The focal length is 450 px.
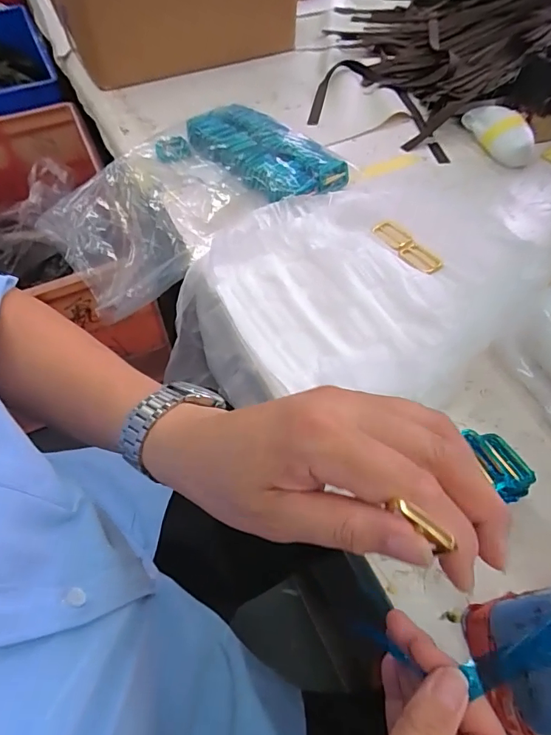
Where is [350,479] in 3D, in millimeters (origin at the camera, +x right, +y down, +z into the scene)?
(32, 47, 187)

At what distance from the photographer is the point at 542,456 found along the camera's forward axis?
1.204 feet

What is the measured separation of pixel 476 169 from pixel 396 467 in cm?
56.0

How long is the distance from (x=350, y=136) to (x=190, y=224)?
30.2 centimetres

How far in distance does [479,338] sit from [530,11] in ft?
2.230

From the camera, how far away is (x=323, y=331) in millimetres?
430

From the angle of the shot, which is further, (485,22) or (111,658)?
(485,22)

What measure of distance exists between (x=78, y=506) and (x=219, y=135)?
1.720ft

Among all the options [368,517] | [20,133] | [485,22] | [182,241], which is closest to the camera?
[368,517]

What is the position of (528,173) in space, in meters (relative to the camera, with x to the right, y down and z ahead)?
(0.328, -0.250, 0.600)

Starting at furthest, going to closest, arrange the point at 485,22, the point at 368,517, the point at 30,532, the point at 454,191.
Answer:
1. the point at 485,22
2. the point at 454,191
3. the point at 30,532
4. the point at 368,517

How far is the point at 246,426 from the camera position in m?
0.222

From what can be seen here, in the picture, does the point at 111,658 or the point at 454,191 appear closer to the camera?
the point at 111,658

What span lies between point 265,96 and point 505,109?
37.7cm

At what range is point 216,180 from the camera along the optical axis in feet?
1.929

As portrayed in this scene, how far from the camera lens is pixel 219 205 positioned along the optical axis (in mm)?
563

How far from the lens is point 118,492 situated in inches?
16.55

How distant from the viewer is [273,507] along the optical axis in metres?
0.202

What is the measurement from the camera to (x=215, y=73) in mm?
833

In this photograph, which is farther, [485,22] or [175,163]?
[485,22]

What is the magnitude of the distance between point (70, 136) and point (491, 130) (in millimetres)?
1354

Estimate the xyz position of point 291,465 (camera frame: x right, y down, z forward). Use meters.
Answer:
(0.007, 0.043, 0.195)

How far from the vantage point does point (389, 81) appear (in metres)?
0.761
